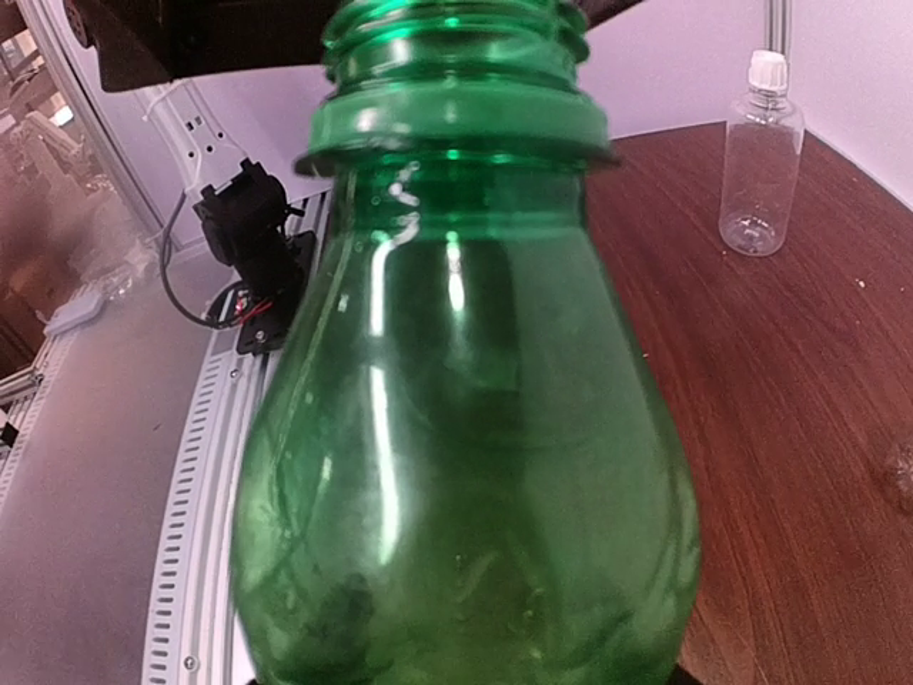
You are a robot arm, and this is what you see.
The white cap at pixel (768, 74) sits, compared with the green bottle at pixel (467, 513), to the right in the photo.
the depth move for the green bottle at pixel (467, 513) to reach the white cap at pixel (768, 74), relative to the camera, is farther
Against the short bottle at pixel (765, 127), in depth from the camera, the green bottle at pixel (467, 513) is closer.
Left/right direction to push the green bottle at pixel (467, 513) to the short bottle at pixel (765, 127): right.
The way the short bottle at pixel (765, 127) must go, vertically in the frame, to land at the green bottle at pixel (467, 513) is down.
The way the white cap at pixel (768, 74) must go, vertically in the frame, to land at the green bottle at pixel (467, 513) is down.
